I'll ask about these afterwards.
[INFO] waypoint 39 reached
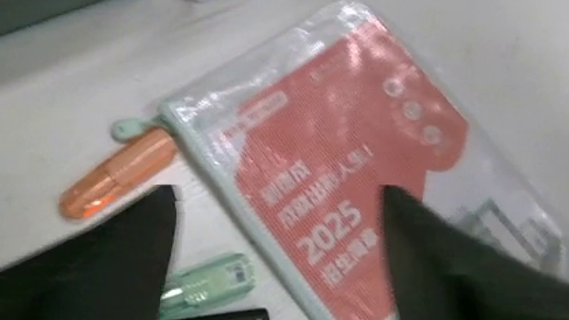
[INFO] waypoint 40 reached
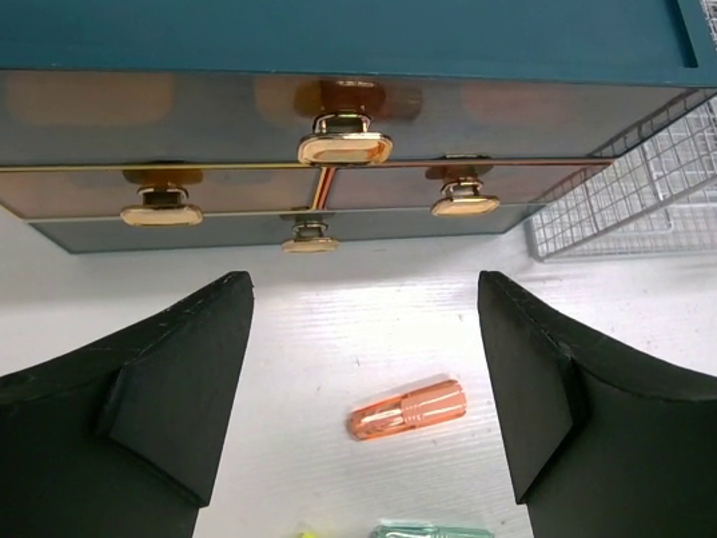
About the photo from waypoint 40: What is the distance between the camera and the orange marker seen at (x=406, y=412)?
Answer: 14.4 inches.
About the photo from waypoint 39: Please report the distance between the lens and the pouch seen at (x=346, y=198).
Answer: 16.4 inches.
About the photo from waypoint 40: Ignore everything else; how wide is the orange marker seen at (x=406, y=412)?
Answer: 1.0 inches.
